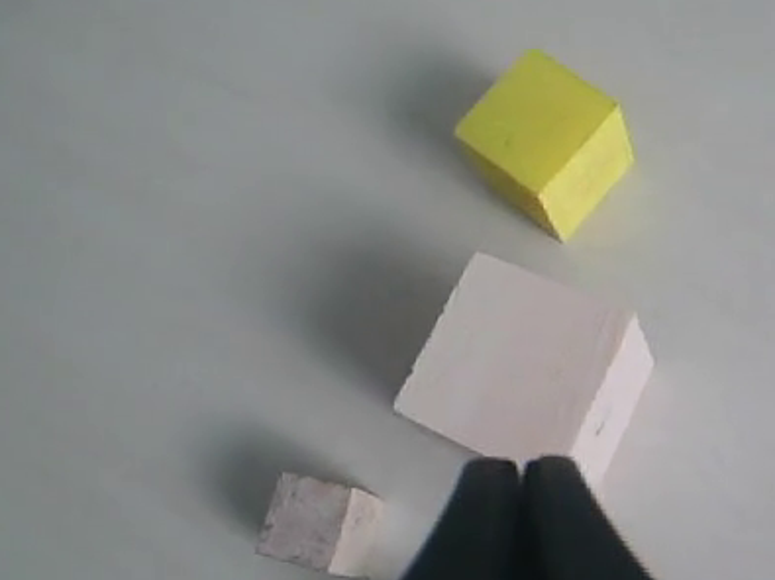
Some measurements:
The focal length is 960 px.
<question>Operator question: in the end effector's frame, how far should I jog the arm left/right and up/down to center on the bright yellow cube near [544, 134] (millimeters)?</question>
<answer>right: 20, down: 32</answer>
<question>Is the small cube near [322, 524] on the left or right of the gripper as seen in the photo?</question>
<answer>left</answer>
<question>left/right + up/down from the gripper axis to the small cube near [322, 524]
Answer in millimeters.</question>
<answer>left: 85, down: 198</answer>
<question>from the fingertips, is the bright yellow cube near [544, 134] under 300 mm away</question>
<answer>no</answer>
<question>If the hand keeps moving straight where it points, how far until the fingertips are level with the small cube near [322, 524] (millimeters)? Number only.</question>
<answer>281</answer>
